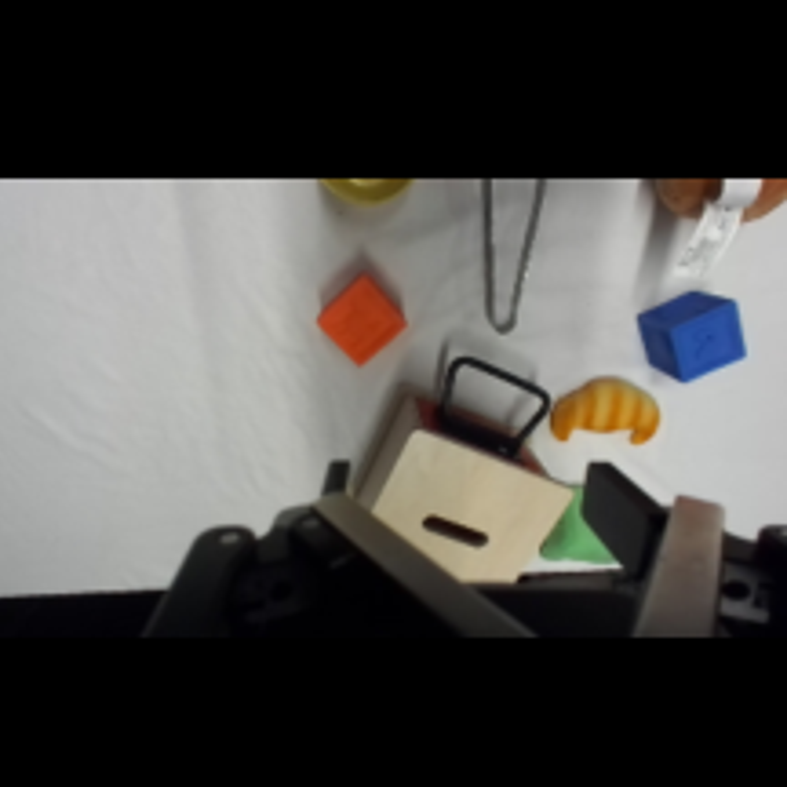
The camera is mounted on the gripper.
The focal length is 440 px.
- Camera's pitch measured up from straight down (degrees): 20
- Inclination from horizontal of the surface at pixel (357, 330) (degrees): 3
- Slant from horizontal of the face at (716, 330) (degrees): 3
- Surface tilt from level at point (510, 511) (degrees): 1
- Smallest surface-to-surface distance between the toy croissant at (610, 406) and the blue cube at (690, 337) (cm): 2.4
